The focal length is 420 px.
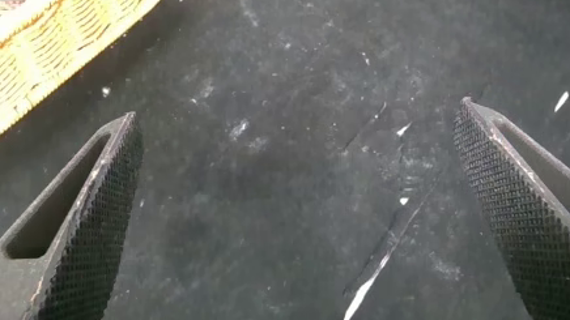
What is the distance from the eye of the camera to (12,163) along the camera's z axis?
0.240 metres

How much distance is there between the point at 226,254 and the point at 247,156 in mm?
61

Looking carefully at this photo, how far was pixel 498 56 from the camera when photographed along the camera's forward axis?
32.0cm

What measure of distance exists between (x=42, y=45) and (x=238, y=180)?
137 millimetres

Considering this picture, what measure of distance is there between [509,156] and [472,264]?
0.186 meters

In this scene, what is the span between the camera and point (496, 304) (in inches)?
10.02

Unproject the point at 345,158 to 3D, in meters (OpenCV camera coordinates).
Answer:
(0.038, -0.001, 0.273)

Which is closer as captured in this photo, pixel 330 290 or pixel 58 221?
pixel 58 221

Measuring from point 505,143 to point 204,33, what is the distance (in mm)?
233

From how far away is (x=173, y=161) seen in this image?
256 mm

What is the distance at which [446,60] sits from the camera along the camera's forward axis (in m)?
0.311

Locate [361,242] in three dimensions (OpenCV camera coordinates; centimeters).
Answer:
(4.5, 4.9, 25.6)

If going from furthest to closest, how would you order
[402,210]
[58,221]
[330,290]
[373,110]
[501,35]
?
[501,35] > [373,110] > [402,210] > [330,290] > [58,221]

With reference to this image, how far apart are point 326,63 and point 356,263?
0.136 meters

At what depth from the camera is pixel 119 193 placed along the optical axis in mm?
103

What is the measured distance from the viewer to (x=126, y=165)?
0.109m

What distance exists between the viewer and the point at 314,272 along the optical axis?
0.807 feet

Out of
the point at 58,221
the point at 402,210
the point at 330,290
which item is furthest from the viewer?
the point at 402,210

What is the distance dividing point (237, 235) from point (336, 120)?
0.100 metres

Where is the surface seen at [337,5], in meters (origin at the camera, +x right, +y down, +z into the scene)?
(0.040, -0.116, 0.314)

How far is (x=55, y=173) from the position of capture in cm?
24.3

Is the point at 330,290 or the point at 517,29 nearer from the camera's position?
the point at 330,290

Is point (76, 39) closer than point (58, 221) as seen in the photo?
No
